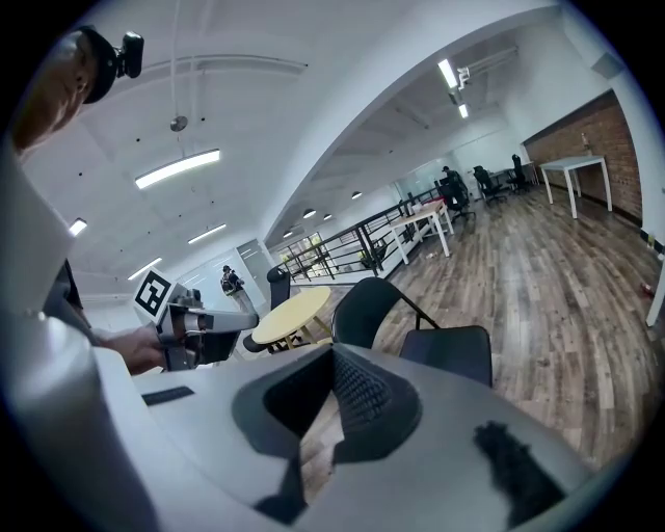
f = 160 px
What's the camera's distance to the spot at (397,258)? -> roughly 9.3 feet
Tell me the distance from the viewpoint to the spot at (201,327). -> roughly 0.6 feet
What's the camera's distance to the spot at (369,302)? -> roughly 2.0 feet
Who is nearer to the camera, the spot at (436,331) or the spot at (286,189)? -> the spot at (436,331)
